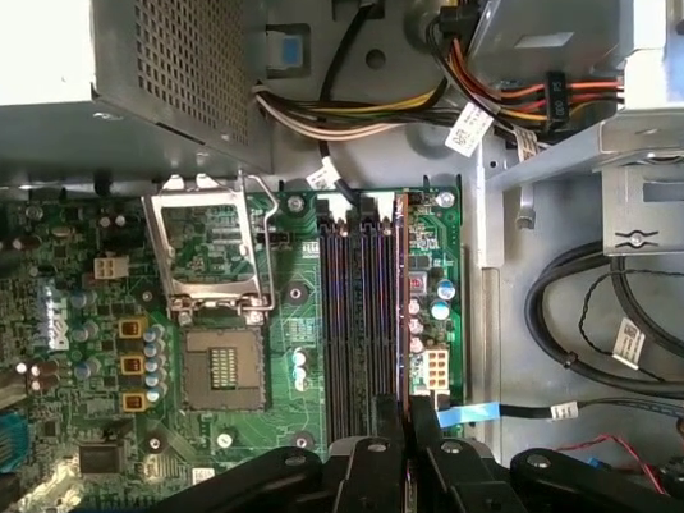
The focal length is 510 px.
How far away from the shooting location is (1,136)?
142 millimetres

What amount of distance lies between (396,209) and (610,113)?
4.37 inches

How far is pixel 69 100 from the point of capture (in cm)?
10.6

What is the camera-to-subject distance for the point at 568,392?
254 mm

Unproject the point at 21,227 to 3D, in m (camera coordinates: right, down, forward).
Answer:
(-0.162, -0.015, 0.263)

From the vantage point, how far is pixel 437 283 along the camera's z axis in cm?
23.9

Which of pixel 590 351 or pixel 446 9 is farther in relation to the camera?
pixel 590 351

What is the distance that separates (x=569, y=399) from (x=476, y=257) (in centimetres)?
8.9

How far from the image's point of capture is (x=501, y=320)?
0.839 feet

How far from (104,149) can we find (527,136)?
0.162m

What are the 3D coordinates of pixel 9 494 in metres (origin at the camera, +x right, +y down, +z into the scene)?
(-0.169, 0.121, 0.265)

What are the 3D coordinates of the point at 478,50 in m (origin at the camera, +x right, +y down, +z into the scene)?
(0.052, -0.078, 0.187)

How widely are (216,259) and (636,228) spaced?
0.618 feet

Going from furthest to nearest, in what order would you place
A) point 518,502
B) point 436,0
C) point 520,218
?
point 436,0, point 520,218, point 518,502

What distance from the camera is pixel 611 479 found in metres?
0.095

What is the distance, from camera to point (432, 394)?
0.780ft

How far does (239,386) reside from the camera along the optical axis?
254 mm

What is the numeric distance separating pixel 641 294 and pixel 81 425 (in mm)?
293

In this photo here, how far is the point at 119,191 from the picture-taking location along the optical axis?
0.866 ft

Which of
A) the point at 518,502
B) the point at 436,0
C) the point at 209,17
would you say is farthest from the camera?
the point at 436,0

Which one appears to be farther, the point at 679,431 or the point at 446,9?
the point at 679,431

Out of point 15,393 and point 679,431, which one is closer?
point 679,431

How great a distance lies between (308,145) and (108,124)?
0.440ft
